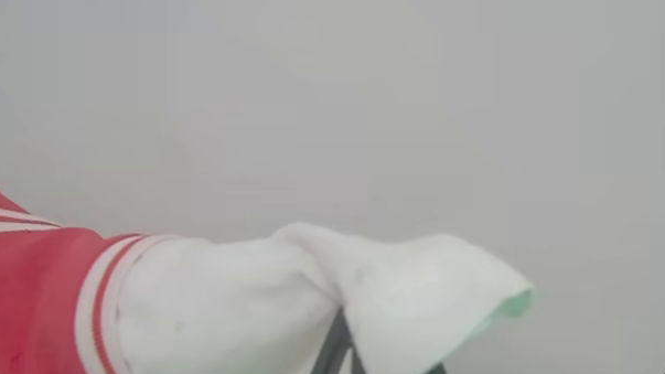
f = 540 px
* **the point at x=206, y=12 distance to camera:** 21 inches
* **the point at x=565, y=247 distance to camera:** 21 inches
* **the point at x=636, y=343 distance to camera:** 22 inches
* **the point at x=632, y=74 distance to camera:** 17 inches
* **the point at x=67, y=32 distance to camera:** 23 inches
